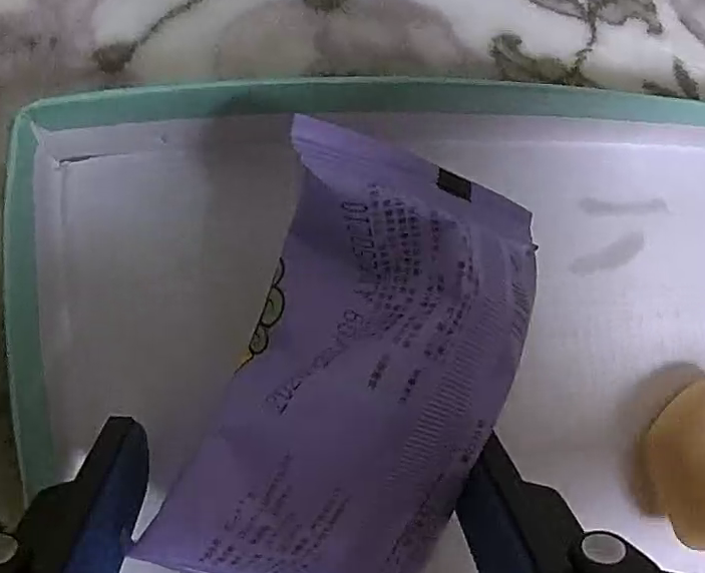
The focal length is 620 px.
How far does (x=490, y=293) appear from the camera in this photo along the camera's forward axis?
0.11 metres

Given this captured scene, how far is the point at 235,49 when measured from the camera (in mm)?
147

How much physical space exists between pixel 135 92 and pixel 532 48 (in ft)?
0.40

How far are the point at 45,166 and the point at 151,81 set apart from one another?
0.04 m

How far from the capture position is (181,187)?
0.448ft

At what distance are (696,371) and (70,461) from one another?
0.18 meters

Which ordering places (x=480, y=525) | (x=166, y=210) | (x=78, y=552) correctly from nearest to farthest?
1. (x=78, y=552)
2. (x=480, y=525)
3. (x=166, y=210)

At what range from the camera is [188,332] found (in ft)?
0.44

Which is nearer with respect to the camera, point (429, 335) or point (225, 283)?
point (429, 335)

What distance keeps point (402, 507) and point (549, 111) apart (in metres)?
0.10

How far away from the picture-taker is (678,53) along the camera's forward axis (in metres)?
0.20

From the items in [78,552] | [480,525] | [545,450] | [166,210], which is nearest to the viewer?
[78,552]

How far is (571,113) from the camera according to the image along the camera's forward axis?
152 mm

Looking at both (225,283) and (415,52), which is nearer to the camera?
(225,283)

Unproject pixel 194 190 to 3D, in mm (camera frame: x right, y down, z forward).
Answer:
(-36, -22, 137)

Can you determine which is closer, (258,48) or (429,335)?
(429,335)

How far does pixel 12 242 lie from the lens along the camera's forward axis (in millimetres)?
103

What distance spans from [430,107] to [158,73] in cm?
6.7

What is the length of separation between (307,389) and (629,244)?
0.395ft

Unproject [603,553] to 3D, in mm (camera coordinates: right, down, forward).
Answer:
(36, 37, 76)

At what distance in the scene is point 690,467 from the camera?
0.15 m

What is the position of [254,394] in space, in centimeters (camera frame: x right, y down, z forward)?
(-1.6, 1.8, 10.2)

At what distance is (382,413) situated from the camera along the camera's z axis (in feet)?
0.32
